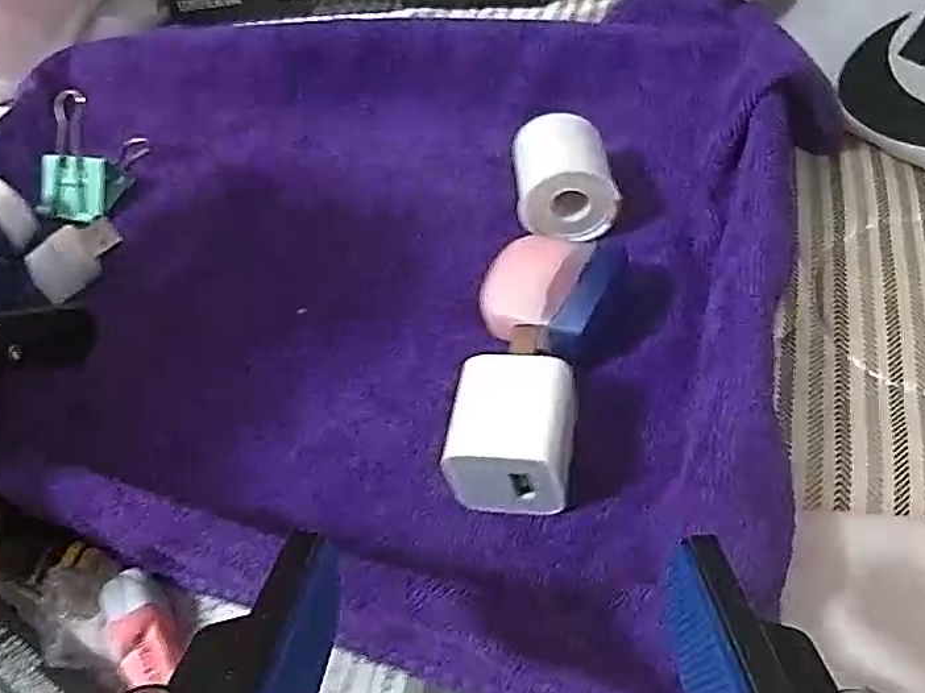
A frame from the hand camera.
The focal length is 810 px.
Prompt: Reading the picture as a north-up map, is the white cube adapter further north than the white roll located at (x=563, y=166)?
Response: no

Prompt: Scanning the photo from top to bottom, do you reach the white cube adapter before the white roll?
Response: no

